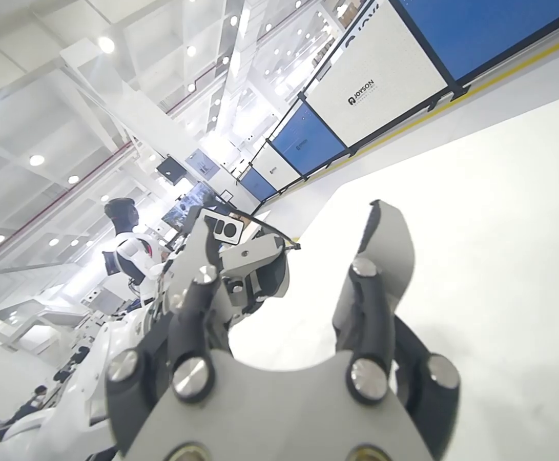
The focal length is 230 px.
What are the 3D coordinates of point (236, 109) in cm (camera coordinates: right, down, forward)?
(-110.2, -318.3, 588.4)

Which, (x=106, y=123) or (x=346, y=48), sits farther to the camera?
(x=106, y=123)

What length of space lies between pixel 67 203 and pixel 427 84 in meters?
6.467

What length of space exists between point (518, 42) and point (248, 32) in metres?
4.882

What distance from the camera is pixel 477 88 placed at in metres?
1.784

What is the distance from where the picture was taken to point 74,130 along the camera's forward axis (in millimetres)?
4345

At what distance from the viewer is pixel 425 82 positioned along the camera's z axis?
6.686ft

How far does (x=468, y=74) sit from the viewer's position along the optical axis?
1813 mm

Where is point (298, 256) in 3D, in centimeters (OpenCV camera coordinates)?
(5.5, 6.8, 62.3)

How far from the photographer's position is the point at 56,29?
9.699 feet

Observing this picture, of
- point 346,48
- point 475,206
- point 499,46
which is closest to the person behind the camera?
point 475,206

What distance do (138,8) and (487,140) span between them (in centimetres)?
469.6

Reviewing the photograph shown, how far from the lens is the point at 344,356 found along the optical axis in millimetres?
66

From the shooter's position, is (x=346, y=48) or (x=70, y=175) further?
(x=70, y=175)

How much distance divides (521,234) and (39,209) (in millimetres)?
6842

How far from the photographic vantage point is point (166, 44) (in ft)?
13.497

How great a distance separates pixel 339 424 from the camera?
0.178 feet

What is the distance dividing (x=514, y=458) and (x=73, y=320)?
5678 mm

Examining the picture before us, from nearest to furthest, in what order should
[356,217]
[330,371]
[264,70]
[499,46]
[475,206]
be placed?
[330,371] → [475,206] → [356,217] → [499,46] → [264,70]

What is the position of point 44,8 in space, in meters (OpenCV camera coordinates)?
(-2.794, -2.670, 2.775)

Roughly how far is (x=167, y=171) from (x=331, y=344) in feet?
15.417

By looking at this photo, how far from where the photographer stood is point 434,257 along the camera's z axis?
28.3cm

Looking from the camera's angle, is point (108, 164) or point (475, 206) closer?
point (475, 206)
